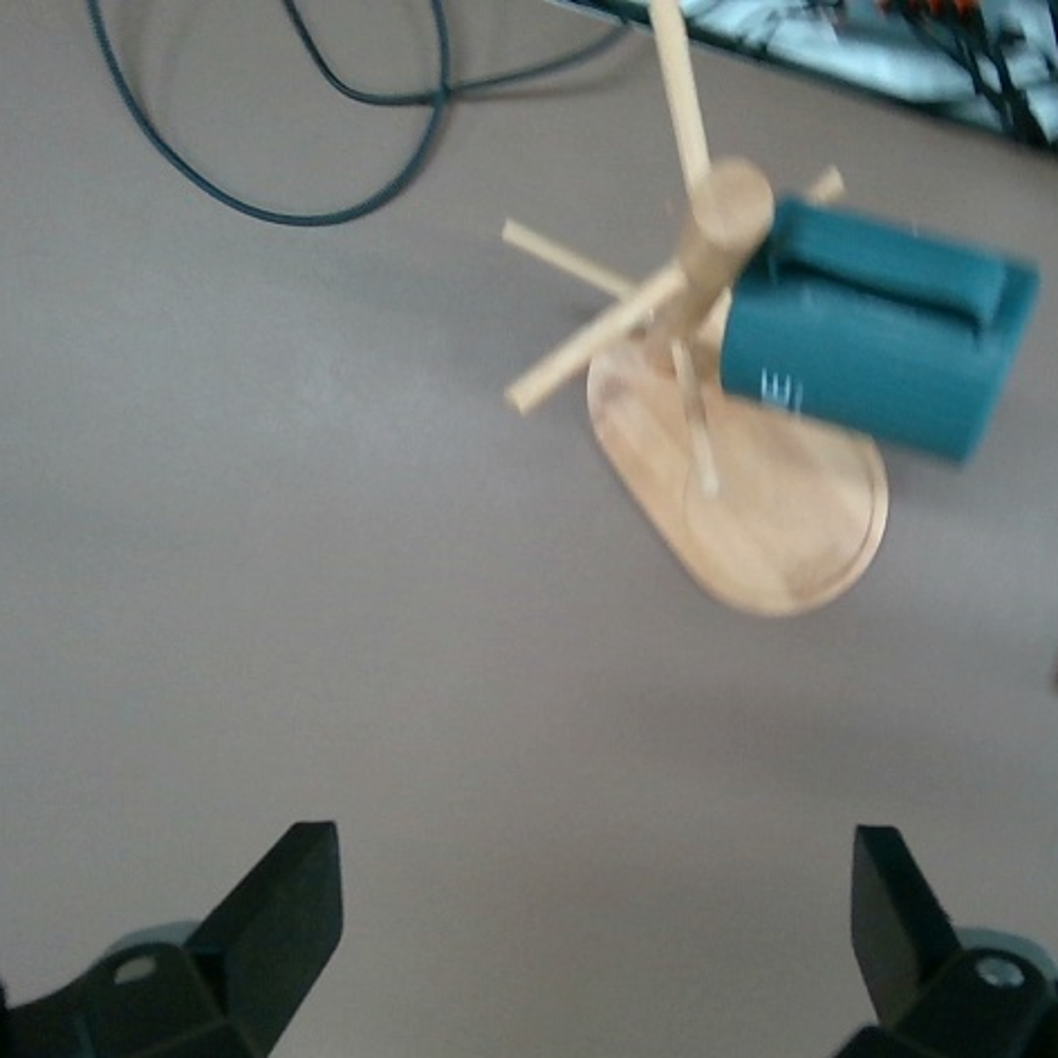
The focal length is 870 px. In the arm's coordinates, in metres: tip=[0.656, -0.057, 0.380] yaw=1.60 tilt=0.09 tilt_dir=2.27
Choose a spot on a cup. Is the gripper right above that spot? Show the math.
Cup: at (882, 337)
Going straight down, the gripper lands at: (591, 629)
Error right in the picture: about 0.097 m
Error up in the picture: about 0.126 m
Picture right, in the arm's axes = (cos(yaw), sin(yaw)) = (cos(1.60), sin(1.60)) = (-0.029, 1.000)
Picture up, in the arm's axes = (-sin(yaw), cos(yaw)) = (-1.000, -0.029)
Move = error right * picture right + error up * picture up = 0.097 * (-0.029, 1.000) + 0.126 * (-1.000, -0.029) = (-0.129, 0.093) m
New position = tip + move = (0.656, -0.057) + (-0.129, 0.093) = (0.527, 0.036) m
Distance to move = sqrt((-0.129)^2 + 0.093^2) = 0.159 m
Lined up (within 0.02 m)? 0.159 >= 0.02, so no
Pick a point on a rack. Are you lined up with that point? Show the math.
Rack: at (756, 483)
Going straight down, the gripper lands at: (591, 629)
Error right in the picture: about 0.104 m
Error up in the picture: about 0.090 m
Picture right, in the arm's axes = (cos(yaw), sin(yaw)) = (cos(1.60), sin(1.60)) = (-0.029, 1.000)
Picture up, in the arm's axes = (-sin(yaw), cos(yaw)) = (-1.000, -0.029)
Move = error right * picture right + error up * picture up = 0.104 * (-0.029, 1.000) + 0.090 * (-1.000, -0.029) = (-0.093, 0.101) m
New position = tip + move = (0.656, -0.057) + (-0.093, 0.101) = (0.563, 0.044) m
Distance to move = sqrt((-0.093)^2 + 0.101^2) = 0.137 m
Lined up (within 0.02 m)? 0.137 >= 0.02, so no
